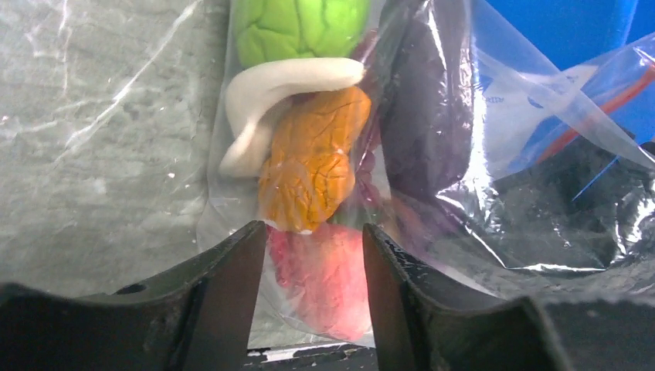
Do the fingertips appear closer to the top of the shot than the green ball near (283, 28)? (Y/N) N.
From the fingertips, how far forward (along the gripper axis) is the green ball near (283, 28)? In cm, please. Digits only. 5.4
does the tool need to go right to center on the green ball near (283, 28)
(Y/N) N.
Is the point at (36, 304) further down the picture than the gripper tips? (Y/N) Y.
